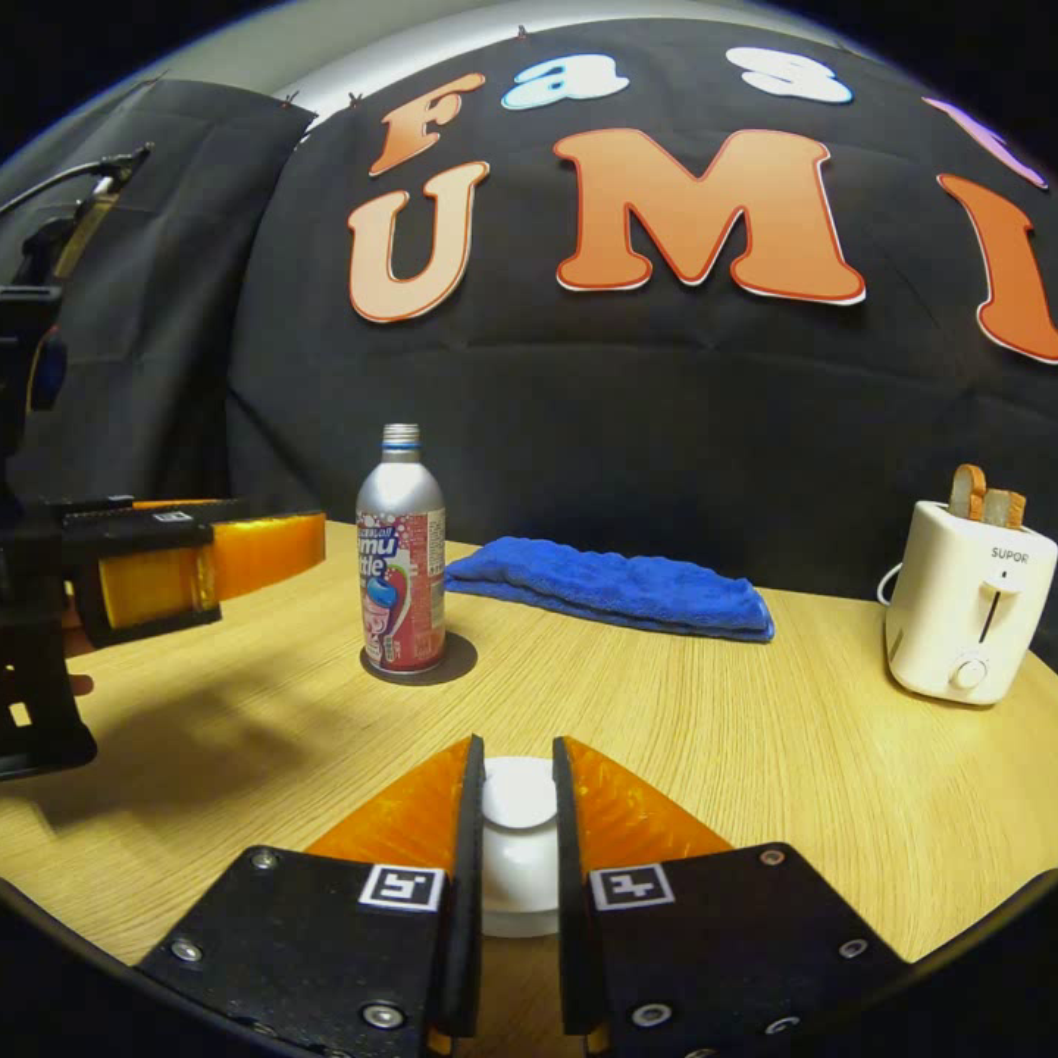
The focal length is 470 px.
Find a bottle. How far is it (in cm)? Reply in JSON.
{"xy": [400, 497], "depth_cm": 29.7}
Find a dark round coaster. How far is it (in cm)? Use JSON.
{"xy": [459, 651], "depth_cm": 38.4}
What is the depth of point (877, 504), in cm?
39.9
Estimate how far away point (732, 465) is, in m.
0.483
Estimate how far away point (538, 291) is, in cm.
52.5
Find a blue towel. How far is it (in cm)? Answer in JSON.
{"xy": [642, 592], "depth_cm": 45.5}
